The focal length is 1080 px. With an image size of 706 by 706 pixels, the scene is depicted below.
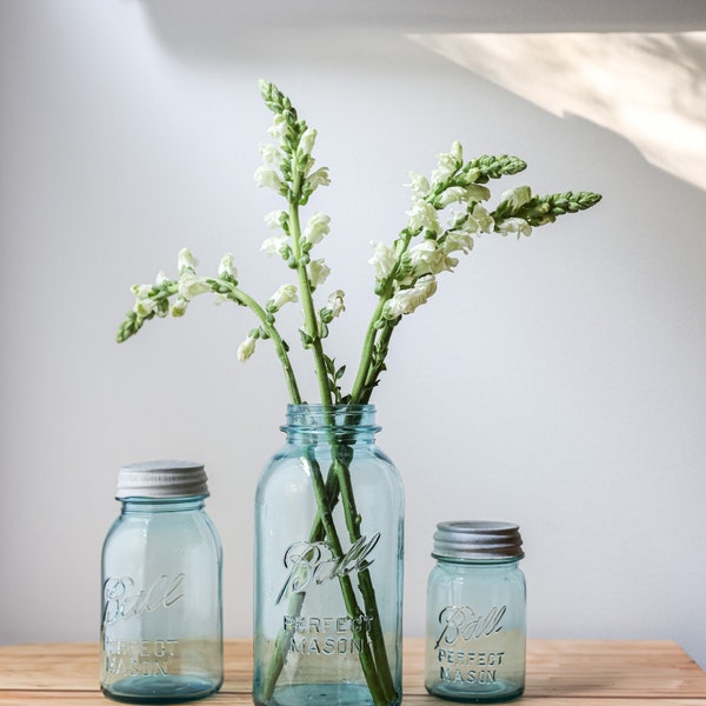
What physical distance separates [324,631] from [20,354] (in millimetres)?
670

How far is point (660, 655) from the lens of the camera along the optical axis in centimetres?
138

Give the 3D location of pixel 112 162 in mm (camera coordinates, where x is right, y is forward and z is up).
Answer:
(-344, 1539, 272)

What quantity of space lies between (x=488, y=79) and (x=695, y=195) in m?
0.33

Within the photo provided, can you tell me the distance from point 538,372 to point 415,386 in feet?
0.57

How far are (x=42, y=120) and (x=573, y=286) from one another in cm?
79

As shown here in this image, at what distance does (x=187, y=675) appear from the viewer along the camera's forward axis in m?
1.21

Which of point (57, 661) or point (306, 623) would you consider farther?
point (57, 661)

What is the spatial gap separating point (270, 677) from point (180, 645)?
13 cm

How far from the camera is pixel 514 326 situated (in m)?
1.52

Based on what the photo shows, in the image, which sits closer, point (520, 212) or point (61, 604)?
point (520, 212)

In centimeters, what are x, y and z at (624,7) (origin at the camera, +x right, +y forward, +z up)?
(38, 151, 49)

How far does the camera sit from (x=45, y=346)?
154 cm

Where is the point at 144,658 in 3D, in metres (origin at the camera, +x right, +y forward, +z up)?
(-0.23, 1.20, -0.34)

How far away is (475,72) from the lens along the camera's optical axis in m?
1.52

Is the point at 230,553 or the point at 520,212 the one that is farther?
the point at 230,553

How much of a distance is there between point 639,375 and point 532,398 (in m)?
0.15

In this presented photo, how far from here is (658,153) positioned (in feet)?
4.97

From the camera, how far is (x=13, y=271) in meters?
1.53

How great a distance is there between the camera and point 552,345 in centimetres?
152

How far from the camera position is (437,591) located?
1.25 metres
